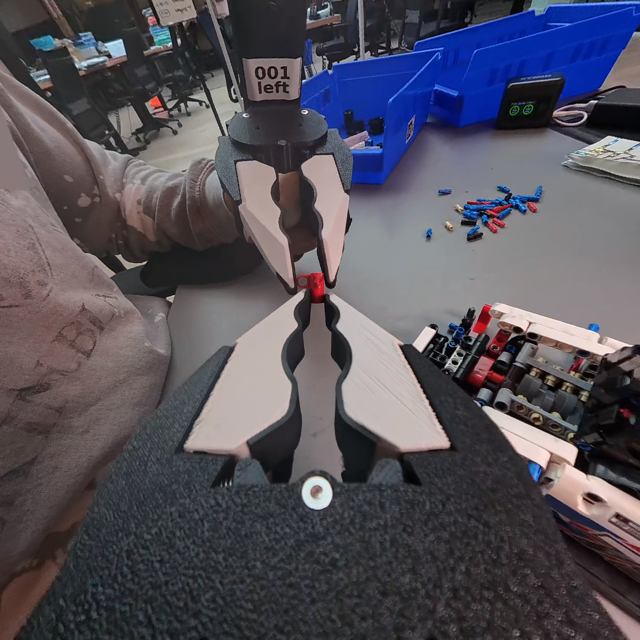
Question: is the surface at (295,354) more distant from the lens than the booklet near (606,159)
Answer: Nope

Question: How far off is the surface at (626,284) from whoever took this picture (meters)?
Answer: 0.223 meters

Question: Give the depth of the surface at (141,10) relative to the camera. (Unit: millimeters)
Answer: 3923 millimeters

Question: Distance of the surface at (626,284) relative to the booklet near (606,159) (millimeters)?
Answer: 198 millimeters

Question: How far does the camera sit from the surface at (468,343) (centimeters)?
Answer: 18.4 centimeters

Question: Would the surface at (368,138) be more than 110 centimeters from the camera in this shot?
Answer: Nope

